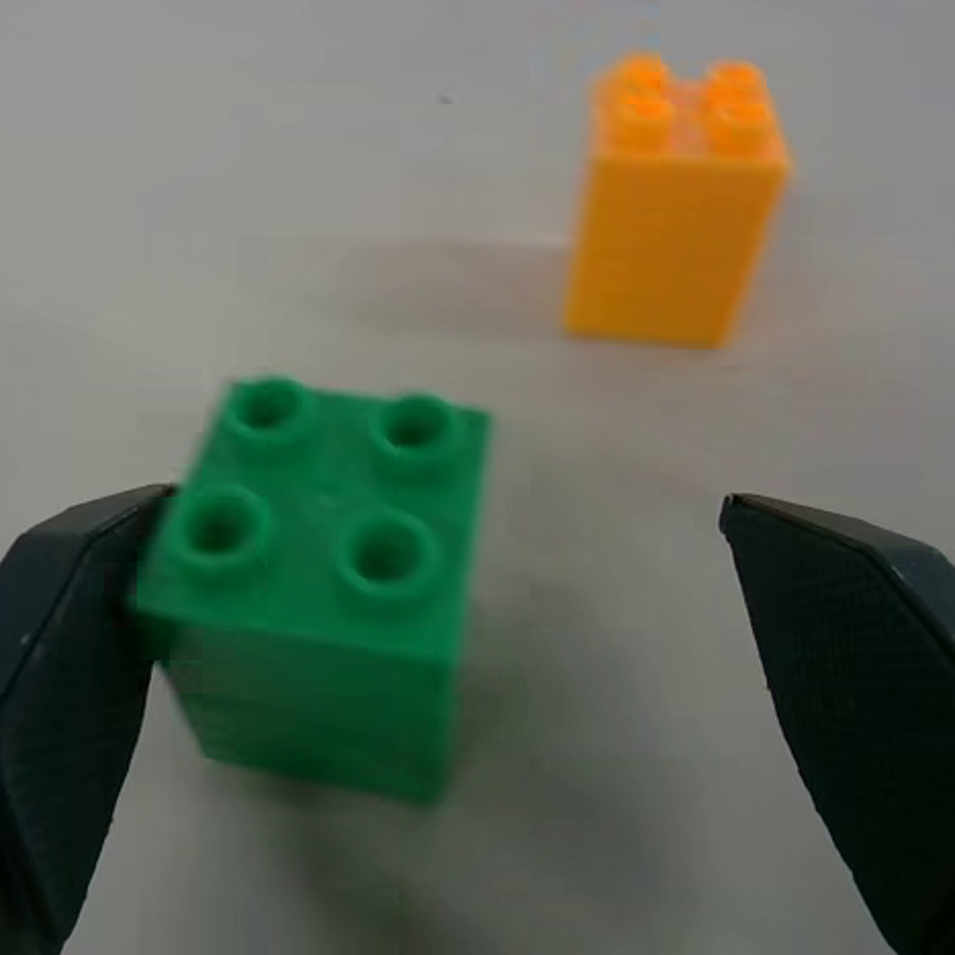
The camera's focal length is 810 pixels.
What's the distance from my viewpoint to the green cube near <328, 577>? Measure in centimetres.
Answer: Around 7.9 cm.
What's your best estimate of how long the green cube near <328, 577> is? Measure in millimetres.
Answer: 47 mm or so.
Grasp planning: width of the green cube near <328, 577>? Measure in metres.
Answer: Something like 0.033 m.
